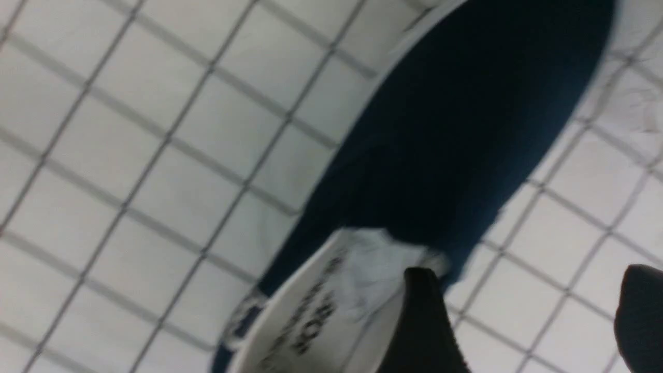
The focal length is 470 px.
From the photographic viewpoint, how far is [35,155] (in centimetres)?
22.9

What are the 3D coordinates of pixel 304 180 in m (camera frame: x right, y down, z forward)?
(-0.014, -0.006, 0.238)

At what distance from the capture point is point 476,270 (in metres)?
0.254

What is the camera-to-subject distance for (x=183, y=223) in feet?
0.778

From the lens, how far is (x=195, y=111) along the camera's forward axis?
0.231 meters

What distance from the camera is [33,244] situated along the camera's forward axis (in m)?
0.234

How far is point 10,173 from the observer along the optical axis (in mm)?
229

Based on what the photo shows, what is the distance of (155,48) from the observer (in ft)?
0.744

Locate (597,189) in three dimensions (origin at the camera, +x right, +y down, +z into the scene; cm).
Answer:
(14.2, -0.1, 25.1)

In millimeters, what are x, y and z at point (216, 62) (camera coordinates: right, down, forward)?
(-56, -63, 229)

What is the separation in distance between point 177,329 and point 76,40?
15.1cm

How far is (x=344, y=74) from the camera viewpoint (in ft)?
0.764

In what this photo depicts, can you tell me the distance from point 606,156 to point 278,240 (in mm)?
178

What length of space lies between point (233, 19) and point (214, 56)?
0.066ft

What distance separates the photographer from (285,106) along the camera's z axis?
0.233 metres

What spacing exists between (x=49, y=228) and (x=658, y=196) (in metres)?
0.316

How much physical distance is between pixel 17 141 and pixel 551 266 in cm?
28.1
